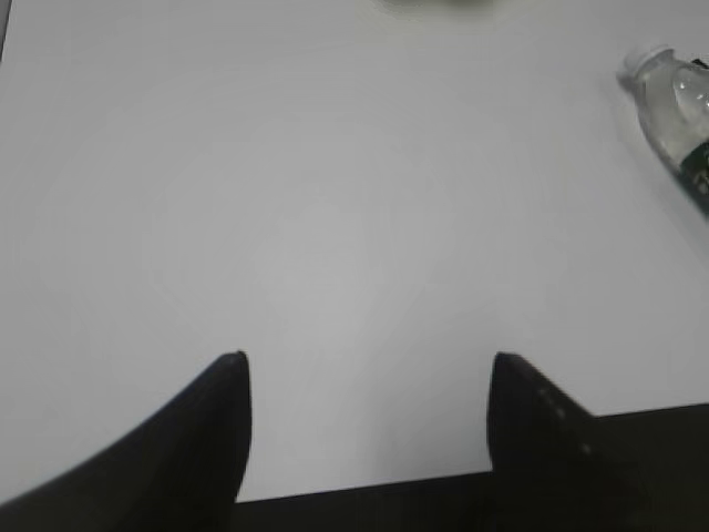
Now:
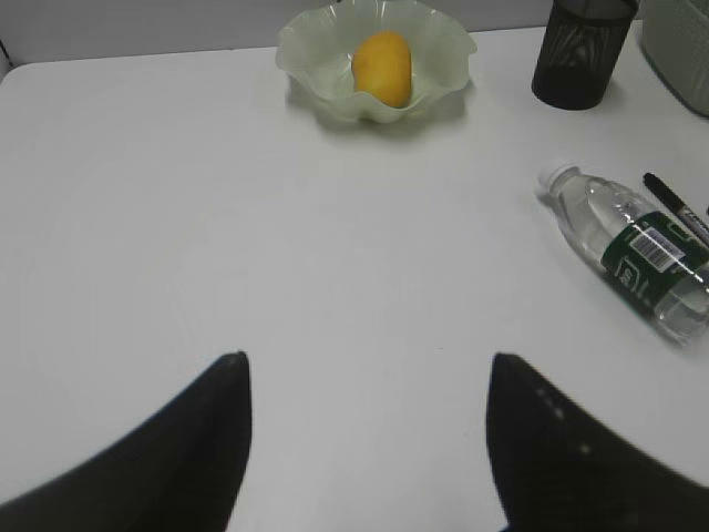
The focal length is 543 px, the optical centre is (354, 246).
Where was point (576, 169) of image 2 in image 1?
[670, 52]
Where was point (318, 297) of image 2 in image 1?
[377, 204]
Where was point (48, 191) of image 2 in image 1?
[97, 83]
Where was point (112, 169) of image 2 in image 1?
[157, 54]
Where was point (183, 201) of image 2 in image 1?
[234, 93]
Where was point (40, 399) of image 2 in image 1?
[130, 305]
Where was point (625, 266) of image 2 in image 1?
[702, 180]
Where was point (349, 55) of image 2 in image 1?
out of view
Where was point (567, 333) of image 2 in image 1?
[631, 243]
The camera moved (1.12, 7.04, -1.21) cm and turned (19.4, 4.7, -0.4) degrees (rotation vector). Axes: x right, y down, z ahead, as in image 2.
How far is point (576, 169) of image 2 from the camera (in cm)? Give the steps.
Match in image 1: (670, 52)
Lens distortion: small
With the camera's turn undone = (670, 52) rotated by (-19.4, -4.7, 0.4) degrees = (598, 249)
Shift in y = 249 - 169 = 80 px
Pixels from centre = 249 - 246 = 3 px
Depth = (focal length * move down - pixels from centre * move ahead) / shift = (543 * 7.04 - 3 * (-1.21)) / 80 = (3822.72 - (-3.63)) / 80 = 3826.35 / 80 = 47.8 cm
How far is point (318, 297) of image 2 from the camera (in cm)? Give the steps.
Match in image 1: (377, 204)
Lens distortion: small
With the camera's turn undone = (377, 204) rotated by (-19.4, -4.7, 0.4) degrees = (332, 391)
Shift in y = 391 - 297 = 94 px
Pixels from centre = 391 - 246 = 145 px
Depth = (focal length * move down - pixels from centre * move ahead) / shift = (543 * 7.04 - 145 * (-1.21)) / 94 = (3822.72 - (-175.45)) / 94 = 3998.17 / 94 = 42.5 cm
